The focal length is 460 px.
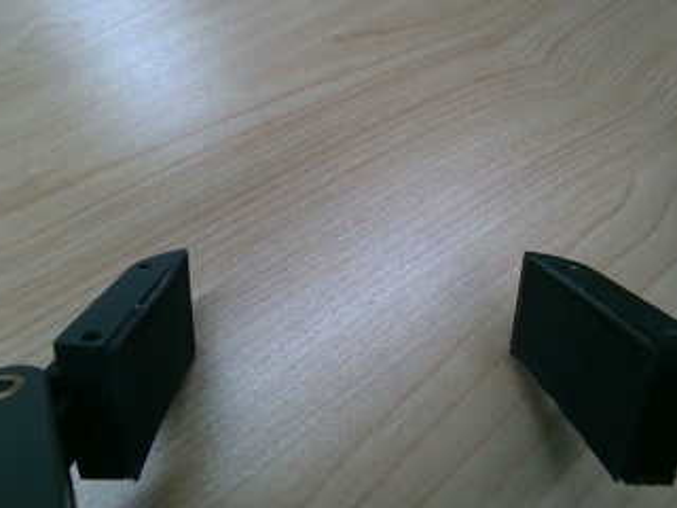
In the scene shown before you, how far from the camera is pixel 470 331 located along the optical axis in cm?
10.9

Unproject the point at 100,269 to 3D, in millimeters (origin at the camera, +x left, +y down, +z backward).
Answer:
(58, 4, -108)

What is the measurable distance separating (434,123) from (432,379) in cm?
7.6

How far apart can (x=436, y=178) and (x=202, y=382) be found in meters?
0.081

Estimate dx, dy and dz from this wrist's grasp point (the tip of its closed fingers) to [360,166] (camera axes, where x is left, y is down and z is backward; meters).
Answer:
(-0.003, -0.032, -0.015)

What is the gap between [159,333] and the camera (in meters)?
0.073

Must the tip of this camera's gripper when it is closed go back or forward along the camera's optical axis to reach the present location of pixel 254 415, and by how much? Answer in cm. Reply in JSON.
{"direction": "back", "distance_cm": 1.8}

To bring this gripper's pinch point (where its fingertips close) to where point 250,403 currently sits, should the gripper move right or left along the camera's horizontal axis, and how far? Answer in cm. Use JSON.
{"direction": "left", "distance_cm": 2.2}

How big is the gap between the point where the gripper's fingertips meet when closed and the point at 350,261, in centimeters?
0.6

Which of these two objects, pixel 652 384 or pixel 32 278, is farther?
pixel 32 278

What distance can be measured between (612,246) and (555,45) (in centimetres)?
7.9

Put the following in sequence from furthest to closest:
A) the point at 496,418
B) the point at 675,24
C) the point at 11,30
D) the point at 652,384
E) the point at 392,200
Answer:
the point at 675,24 > the point at 11,30 > the point at 392,200 > the point at 496,418 > the point at 652,384

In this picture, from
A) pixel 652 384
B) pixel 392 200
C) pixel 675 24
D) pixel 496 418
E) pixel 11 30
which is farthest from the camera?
pixel 675 24

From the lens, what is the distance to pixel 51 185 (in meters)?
0.118

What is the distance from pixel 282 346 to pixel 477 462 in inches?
1.85

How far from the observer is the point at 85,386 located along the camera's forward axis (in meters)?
0.060

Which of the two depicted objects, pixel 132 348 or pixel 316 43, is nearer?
pixel 132 348

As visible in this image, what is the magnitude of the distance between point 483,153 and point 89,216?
4.30 inches

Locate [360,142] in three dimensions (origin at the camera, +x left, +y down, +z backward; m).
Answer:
(-0.006, -0.032, -0.133)

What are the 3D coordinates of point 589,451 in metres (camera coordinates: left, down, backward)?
(-0.053, 0.042, -0.099)

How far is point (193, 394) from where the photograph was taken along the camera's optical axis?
0.096 metres

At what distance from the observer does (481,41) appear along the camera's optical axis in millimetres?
159

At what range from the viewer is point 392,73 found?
14.8cm

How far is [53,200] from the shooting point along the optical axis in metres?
0.116

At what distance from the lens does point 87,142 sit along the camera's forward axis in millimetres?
126

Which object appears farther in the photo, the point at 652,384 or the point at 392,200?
the point at 392,200
